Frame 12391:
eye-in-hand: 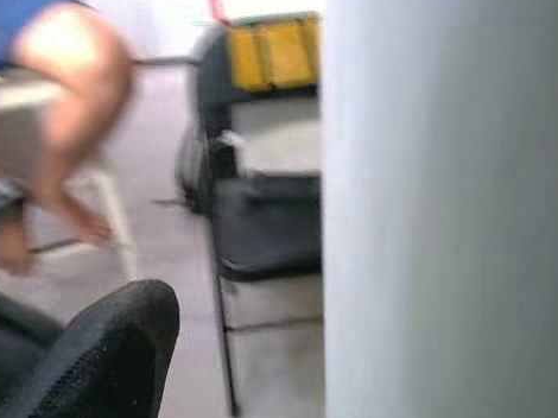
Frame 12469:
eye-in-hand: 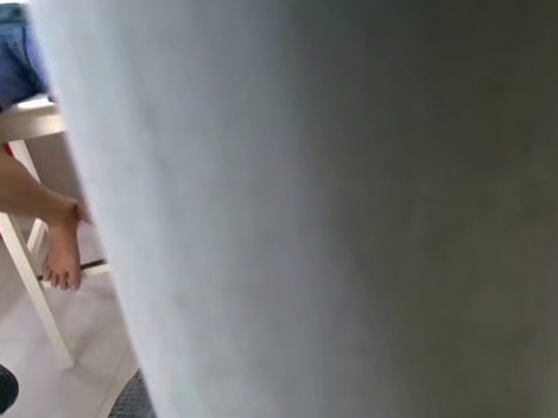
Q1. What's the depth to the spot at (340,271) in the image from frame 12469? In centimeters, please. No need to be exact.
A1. 6

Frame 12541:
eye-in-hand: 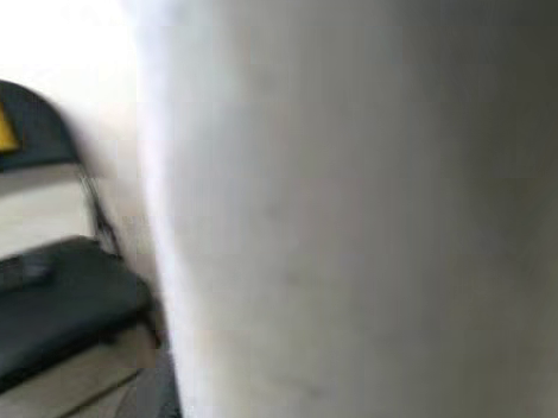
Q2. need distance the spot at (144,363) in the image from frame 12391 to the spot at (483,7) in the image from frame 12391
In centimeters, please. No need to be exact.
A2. 9

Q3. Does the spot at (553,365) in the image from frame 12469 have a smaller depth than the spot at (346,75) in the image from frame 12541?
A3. yes

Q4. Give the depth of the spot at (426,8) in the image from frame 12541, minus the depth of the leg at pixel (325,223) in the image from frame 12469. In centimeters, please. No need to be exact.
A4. 2

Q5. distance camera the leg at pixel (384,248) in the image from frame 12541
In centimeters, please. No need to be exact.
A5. 6

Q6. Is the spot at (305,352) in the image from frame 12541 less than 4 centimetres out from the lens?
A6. no

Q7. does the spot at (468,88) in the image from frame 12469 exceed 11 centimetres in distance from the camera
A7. no

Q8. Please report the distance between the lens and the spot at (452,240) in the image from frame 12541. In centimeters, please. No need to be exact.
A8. 7

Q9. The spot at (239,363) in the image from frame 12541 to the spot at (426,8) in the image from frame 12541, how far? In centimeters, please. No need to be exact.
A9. 7

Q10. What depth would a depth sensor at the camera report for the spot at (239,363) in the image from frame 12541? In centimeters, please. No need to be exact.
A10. 6

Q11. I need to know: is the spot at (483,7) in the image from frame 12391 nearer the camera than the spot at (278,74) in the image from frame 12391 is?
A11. yes

